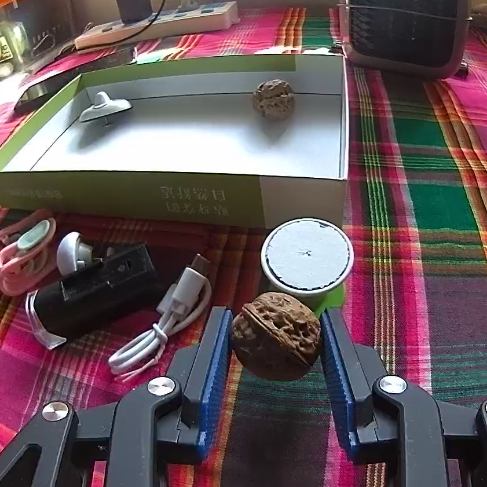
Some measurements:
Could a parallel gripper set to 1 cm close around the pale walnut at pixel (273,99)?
No
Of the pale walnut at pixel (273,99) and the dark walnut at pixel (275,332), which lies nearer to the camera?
Out of the pale walnut at pixel (273,99) and the dark walnut at pixel (275,332), closest to the camera is the dark walnut.
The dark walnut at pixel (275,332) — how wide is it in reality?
The real width of the dark walnut at pixel (275,332) is roughly 2.8 cm.
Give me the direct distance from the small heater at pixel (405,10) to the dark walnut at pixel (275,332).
From the small heater at pixel (405,10) to the dark walnut at pixel (275,332) it is 27.2 cm.
